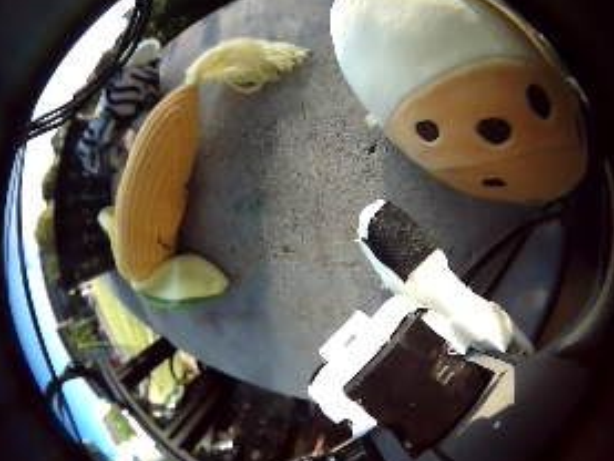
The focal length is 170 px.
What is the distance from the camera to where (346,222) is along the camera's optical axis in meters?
0.101

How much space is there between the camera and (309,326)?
122 millimetres

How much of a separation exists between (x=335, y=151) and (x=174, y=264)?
0.488ft

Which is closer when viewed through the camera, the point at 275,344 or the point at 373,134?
the point at 373,134

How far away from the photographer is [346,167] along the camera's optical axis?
95 millimetres

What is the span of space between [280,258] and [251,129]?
0.095m

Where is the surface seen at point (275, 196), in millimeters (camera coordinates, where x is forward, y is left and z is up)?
(110, 21, 23)

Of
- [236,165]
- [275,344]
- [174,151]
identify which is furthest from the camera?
[275,344]

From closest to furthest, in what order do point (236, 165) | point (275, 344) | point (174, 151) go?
1. point (174, 151)
2. point (236, 165)
3. point (275, 344)

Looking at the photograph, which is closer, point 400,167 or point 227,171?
point 400,167

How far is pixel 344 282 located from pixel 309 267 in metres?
0.026

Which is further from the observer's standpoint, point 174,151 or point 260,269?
point 260,269

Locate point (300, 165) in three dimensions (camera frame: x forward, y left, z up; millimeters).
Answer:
(102, 4, 41)

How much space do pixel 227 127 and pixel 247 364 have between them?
249 millimetres

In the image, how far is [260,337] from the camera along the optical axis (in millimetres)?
141

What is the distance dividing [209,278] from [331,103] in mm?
152

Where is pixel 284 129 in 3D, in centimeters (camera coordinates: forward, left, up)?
(10.1, 1.5, 6.7)

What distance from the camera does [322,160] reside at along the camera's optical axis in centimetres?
9.8

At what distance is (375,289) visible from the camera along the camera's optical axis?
0.102 meters

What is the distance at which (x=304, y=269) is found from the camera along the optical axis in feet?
0.373

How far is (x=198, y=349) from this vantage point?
19.1 cm

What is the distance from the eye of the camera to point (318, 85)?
0.091 metres

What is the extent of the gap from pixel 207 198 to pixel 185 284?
7.2 centimetres
